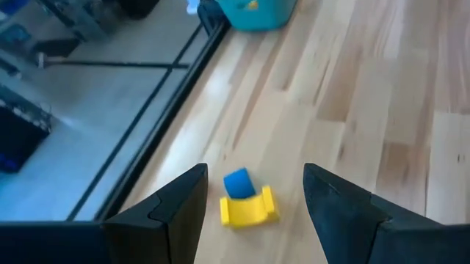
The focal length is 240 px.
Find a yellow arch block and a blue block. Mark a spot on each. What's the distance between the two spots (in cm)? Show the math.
Yellow arch block: at (250, 209), depth ≈ 27.4 cm
Blue block: at (238, 182), depth ≈ 28.8 cm
Gap in the image plane ≈ 3.1 cm
Depth gap = 28.8 - 27.4 = 1.4 cm
Straight-line distance = √(gap in the image plane² + depth gap²) = √(3.1² + 1.4²) = 3.4 cm
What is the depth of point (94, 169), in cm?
178.0
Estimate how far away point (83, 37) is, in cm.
339.9
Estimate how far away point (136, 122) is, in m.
1.89
